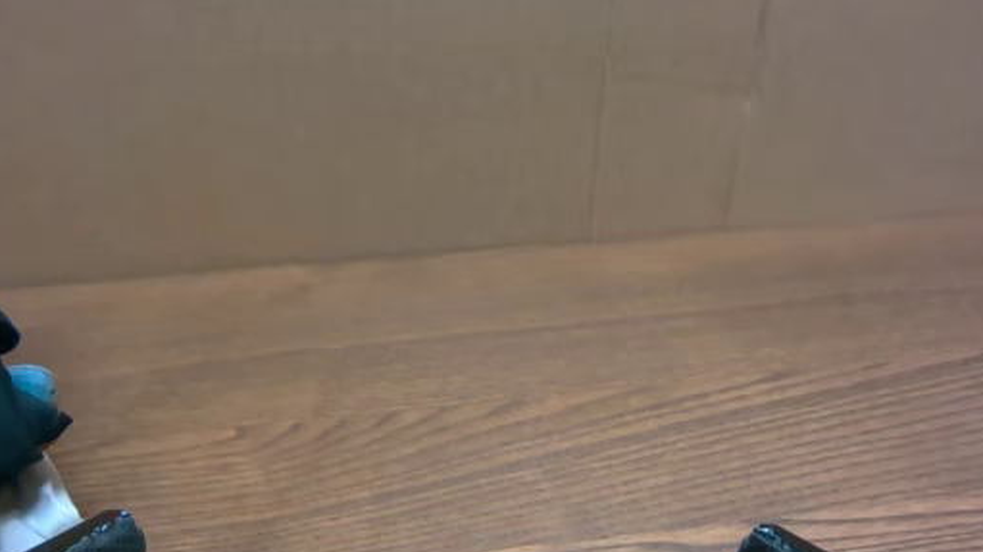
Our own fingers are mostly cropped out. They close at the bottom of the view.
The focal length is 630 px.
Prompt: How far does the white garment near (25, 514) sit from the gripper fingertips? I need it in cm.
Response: approximately 27.7 cm

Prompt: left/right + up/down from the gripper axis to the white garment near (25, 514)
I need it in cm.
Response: 19.4 cm to the left / 13.2 cm down

